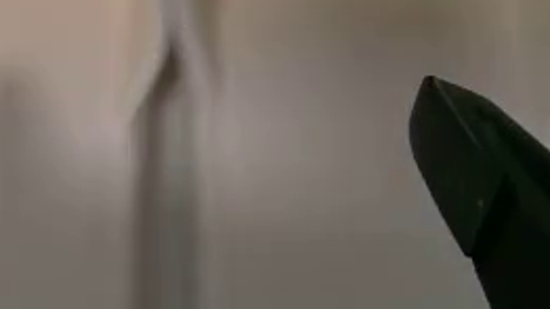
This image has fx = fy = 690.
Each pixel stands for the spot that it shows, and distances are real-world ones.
direct distance the spot at (332,175)–the spot at (339,200): 0.007 meters
camera-to-spot at (339,200) distance: 0.193 meters
range to the spot at (265,272): 0.183 meters
3D dist the spot at (282,280) to the spot at (179,87): 0.062 meters
camera range to the spot at (282,280): 0.182 meters
